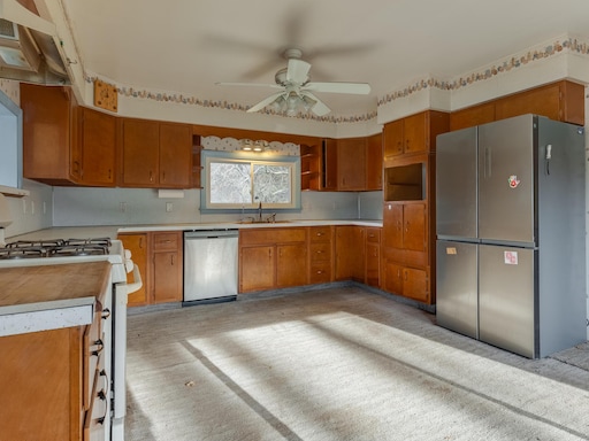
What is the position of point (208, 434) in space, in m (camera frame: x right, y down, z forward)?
(-0.42, 1.05, 1.72)

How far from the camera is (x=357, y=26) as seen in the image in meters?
2.66

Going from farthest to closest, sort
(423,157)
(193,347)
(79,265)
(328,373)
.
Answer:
(423,157)
(193,347)
(328,373)
(79,265)

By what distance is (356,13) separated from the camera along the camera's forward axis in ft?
8.11

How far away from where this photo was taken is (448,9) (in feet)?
7.99

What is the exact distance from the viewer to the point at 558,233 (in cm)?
264

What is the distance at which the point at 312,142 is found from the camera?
5.09m

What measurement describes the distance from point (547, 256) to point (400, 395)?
1530 millimetres

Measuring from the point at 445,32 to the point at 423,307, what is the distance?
8.55 ft

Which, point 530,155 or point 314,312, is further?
point 314,312

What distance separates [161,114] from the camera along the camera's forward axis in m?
4.11

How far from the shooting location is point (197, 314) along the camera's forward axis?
3.70 m

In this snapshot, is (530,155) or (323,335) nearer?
(530,155)

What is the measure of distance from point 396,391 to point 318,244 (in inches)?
108

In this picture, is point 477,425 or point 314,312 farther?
point 314,312

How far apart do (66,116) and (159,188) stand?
156 cm

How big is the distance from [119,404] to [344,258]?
12.0ft

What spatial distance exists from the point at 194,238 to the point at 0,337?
331cm

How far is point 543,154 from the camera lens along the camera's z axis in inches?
101

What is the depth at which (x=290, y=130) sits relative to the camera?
4902mm

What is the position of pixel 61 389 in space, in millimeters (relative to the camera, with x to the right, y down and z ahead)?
(-472, 344, 711)

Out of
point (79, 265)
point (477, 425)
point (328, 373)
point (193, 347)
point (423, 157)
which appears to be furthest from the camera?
point (423, 157)

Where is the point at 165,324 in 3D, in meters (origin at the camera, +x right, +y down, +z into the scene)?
(-1.24, 0.99, 3.36)
